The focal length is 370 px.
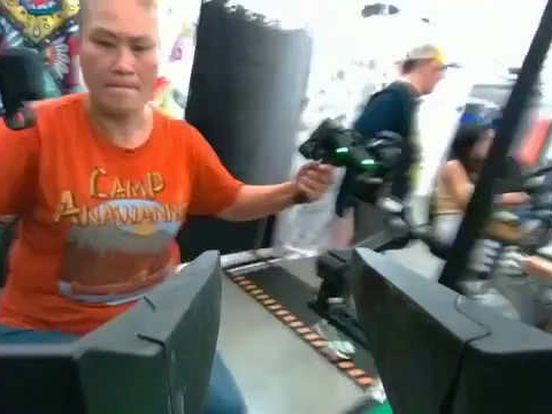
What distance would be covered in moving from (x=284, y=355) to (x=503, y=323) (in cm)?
242.6

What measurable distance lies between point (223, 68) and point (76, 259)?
1.64 meters

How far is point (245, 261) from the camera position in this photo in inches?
136.13

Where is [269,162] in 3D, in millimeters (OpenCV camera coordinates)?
(-48, -300, 2546)

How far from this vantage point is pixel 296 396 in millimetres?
1999

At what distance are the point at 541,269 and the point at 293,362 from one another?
1.44m

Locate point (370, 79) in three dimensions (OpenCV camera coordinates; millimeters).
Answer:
(733, -992, 2990)

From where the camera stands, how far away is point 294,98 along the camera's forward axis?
255.0 cm

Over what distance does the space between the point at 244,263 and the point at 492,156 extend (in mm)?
2962

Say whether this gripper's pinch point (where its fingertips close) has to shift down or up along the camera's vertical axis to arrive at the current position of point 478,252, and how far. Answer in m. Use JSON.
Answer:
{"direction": "down", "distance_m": 0.061}

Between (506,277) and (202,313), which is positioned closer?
(202,313)

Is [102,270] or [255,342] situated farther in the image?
[255,342]

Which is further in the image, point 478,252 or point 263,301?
point 263,301

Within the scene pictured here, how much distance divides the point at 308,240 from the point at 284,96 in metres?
1.49

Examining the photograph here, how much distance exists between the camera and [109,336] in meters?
0.06

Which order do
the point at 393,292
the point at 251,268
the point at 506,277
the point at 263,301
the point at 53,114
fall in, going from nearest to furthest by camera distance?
1. the point at 393,292
2. the point at 53,114
3. the point at 506,277
4. the point at 263,301
5. the point at 251,268

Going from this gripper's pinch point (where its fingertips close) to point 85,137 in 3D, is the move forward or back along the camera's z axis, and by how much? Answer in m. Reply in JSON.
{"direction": "forward", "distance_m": 0.530}

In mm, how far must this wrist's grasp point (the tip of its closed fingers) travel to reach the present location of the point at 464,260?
669

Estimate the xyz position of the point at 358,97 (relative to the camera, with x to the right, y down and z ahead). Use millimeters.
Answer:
(636, -860, 2992)

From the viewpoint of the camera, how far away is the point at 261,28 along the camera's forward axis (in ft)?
7.16

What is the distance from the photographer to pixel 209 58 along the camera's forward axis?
6.510ft

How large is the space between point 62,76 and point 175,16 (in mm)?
658

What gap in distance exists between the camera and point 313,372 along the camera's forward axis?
2.23 m

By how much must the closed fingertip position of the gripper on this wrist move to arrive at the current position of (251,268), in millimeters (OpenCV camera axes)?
(-236, 551, 3352)

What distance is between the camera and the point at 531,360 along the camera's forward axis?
50 mm

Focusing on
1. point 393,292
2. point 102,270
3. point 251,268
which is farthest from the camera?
point 251,268

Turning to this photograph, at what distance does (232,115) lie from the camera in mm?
2202
